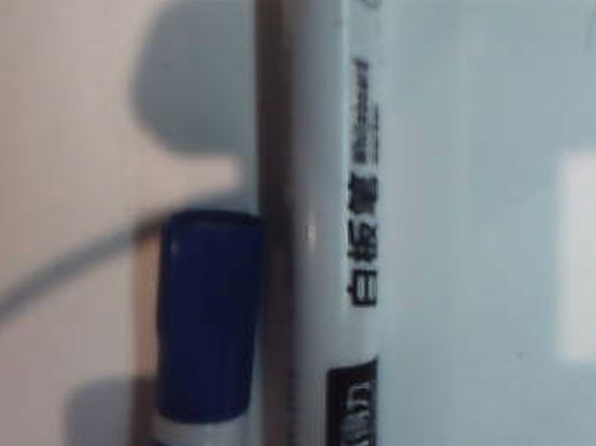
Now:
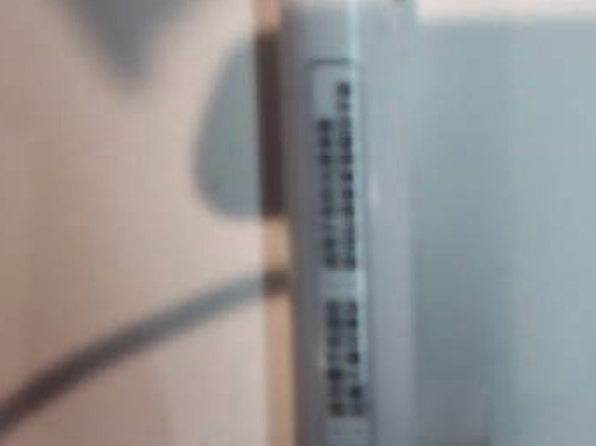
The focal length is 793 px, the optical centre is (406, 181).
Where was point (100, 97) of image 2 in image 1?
out of view
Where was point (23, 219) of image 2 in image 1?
out of view
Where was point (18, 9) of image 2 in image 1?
out of view
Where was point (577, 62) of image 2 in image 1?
out of view
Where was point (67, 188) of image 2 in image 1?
out of view
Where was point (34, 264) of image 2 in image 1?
out of view
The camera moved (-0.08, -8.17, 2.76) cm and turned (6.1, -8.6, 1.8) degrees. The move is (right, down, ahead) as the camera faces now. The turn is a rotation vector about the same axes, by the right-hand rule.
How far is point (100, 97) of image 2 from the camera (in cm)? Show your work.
Same point in image 1: out of view, so can't triangulate
Depth ≈ 10.4 cm
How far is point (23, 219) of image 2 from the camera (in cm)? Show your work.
Same point in image 1: out of view, so can't triangulate
Depth ≈ 10.5 cm
